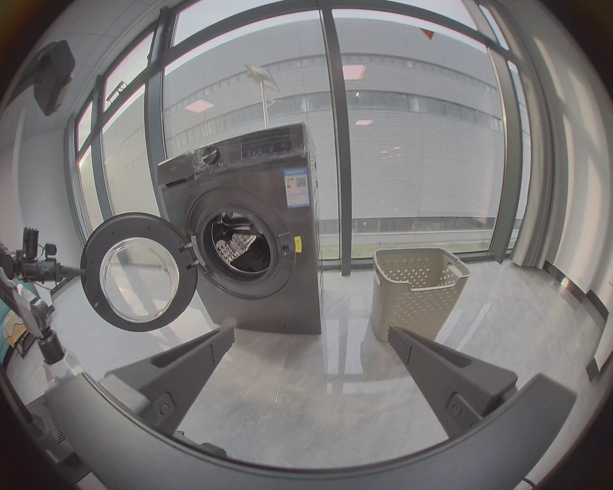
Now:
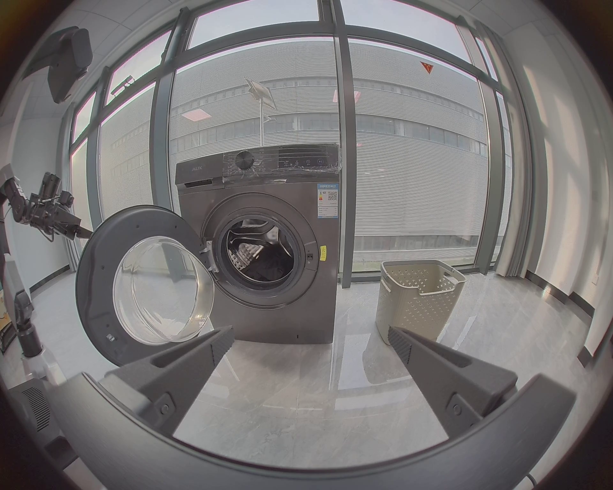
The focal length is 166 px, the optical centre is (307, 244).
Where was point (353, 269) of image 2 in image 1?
[354, 255]
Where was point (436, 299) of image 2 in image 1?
[433, 295]
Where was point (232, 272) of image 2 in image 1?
[218, 265]
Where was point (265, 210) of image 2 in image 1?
[237, 203]
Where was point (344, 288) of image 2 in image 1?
[344, 276]
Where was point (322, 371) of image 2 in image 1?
[307, 363]
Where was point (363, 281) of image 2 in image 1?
[365, 268]
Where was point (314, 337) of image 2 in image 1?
[302, 327]
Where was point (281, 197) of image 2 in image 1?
[249, 188]
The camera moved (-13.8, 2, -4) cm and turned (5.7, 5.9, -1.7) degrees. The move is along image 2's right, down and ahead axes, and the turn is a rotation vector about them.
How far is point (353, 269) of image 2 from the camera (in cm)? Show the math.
Match in image 1: (354, 255)
Lens distortion: small
Corrected for the turn = (354, 255) rotated by (-5.7, -5.9, 1.7) degrees = (336, 272)
Parallax in x = 336 - 353 = -17 px
Pixels from centre = 336 - 307 = 29 px
Depth = (focal length * move right - pixels from centre * move ahead) / parallax = (166 * (-13.8) - 29 * (-4)) / (-17) = (-2290.8 - (-116)) / (-17) = -2174.8 / (-17) = 127.9 cm
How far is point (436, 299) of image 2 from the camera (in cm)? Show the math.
Match in image 1: (433, 295)
Lens distortion: too large to triangulate
Depth ≈ 56.4 cm
